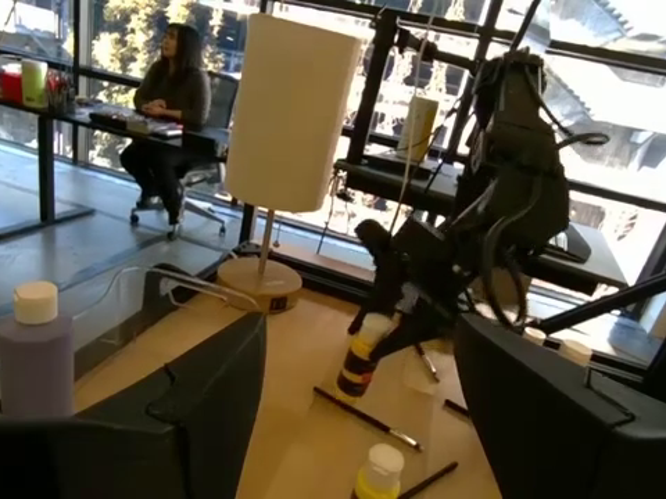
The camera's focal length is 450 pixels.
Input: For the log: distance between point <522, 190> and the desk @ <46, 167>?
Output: Best guess: 295.9 centimeters.
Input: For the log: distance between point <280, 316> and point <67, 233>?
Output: Best guess: 251.5 centimeters.
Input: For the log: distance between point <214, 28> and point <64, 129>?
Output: Best guess: 160.2 centimeters.
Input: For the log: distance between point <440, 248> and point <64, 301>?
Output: Best guess: 212.1 centimeters.
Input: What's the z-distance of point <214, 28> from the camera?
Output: The camera is 331.8 centimeters from point <214, 28>.
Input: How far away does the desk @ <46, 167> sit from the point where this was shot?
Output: 261.7 centimeters.
